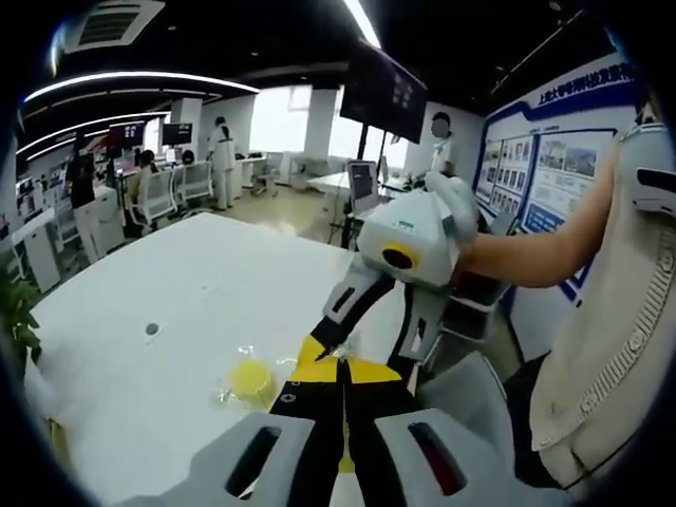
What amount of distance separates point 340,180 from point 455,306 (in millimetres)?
2105

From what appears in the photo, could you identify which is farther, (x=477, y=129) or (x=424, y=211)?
(x=477, y=129)

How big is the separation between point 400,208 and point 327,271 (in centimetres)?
61.8

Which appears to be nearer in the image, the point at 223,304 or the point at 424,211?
the point at 424,211

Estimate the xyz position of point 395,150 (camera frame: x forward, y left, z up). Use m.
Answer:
(4.176, -1.090, 2.123)

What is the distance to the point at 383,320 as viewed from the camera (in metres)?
0.574

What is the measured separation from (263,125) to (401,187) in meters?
4.615

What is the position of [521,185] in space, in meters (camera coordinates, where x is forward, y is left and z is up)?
(1.900, -2.082, 0.797)

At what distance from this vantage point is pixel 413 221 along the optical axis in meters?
0.142

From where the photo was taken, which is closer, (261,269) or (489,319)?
(261,269)

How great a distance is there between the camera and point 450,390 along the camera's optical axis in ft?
1.035

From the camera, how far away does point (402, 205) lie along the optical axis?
0.488 ft

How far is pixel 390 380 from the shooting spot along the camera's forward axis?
7.6 centimetres

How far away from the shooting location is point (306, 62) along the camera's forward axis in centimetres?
295.4

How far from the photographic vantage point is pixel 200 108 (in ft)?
14.609

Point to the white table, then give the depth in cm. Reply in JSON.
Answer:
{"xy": [190, 295], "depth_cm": 52.7}

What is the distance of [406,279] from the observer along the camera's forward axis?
0.177m

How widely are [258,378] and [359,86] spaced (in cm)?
92.7
